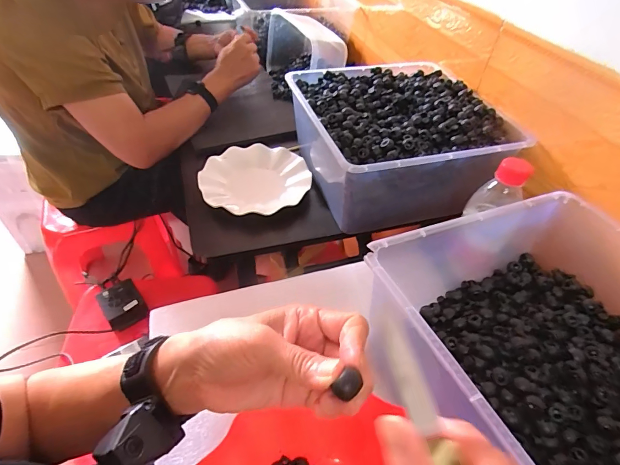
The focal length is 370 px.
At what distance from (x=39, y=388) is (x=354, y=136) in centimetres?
44.2

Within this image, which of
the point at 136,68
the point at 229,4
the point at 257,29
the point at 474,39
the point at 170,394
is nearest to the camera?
the point at 170,394

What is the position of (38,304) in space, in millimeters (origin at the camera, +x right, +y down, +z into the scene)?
(-1068, 283, 1473)

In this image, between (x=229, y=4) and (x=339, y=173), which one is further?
(x=229, y=4)

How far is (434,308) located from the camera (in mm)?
437

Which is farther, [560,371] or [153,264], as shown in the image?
[153,264]

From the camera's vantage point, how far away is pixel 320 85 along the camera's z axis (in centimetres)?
63.6

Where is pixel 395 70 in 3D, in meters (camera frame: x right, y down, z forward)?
(0.158, -0.297, 0.688)

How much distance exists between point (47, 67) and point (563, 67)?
749mm

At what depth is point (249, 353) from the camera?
0.23m

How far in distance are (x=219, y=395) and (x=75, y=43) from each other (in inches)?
25.97

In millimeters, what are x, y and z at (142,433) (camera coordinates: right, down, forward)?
(-103, 123, 230)

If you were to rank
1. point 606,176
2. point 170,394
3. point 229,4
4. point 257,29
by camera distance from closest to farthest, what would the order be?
1. point 170,394
2. point 606,176
3. point 257,29
4. point 229,4

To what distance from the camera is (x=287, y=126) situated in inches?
30.08

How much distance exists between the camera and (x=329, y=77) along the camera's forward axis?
0.65m

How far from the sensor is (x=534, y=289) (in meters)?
0.45

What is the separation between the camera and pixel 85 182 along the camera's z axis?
2.673 feet

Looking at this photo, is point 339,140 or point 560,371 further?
point 339,140

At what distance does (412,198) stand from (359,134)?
12.3cm

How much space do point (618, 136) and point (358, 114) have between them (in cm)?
32.0

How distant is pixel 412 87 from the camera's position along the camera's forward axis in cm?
63.5

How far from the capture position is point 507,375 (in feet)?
1.19

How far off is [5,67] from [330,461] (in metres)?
0.76
